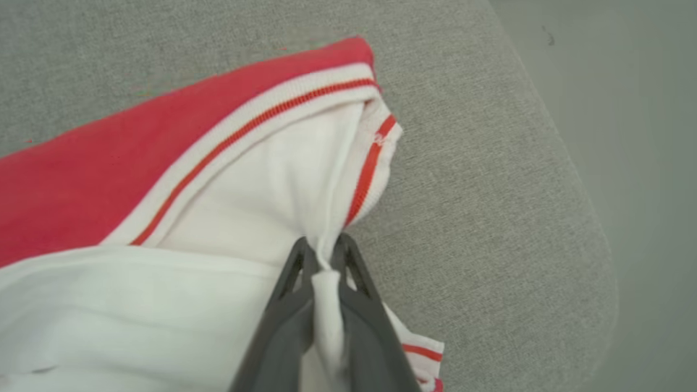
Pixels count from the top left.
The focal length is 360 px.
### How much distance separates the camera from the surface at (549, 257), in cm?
20.3

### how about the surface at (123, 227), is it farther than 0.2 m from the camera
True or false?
false

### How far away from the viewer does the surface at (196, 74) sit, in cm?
17.8

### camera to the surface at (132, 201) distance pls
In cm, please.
14.5

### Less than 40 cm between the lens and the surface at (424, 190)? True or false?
true

